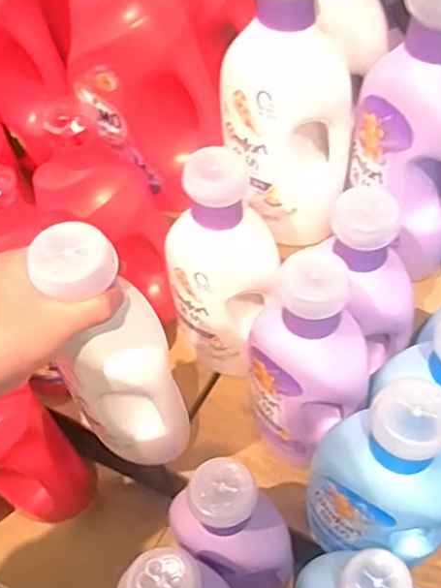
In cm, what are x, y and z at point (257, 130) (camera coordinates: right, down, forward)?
(4.1, -16.8, 66.2)

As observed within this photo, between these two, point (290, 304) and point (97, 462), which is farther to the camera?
point (97, 462)

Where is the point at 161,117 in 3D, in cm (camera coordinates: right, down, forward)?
(-6.5, -19.9, 74.0)

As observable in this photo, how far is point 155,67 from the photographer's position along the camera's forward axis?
2.201ft

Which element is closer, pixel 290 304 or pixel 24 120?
pixel 290 304

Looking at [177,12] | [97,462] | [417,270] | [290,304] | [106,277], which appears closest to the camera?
[106,277]

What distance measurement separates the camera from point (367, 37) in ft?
2.217

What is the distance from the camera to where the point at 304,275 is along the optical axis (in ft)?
1.701

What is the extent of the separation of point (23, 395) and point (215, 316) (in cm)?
23.6

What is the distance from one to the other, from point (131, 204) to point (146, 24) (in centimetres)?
18.7

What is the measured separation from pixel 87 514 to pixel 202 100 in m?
0.581

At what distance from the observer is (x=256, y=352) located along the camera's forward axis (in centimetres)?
61.7

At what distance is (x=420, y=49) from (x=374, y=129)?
0.089 meters

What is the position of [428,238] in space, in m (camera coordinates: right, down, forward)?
(0.231, -0.060, 0.669)

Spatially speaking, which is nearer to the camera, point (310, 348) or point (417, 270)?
point (310, 348)

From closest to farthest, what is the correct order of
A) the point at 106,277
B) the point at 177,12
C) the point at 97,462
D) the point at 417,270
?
the point at 106,277 < the point at 177,12 < the point at 417,270 < the point at 97,462

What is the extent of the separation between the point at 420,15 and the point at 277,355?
0.320 meters

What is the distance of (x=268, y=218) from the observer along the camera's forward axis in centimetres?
74.3

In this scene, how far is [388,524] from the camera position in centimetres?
51.1

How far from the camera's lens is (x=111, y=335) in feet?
1.685

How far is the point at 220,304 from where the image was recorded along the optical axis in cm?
71.2

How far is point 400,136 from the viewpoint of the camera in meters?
0.600
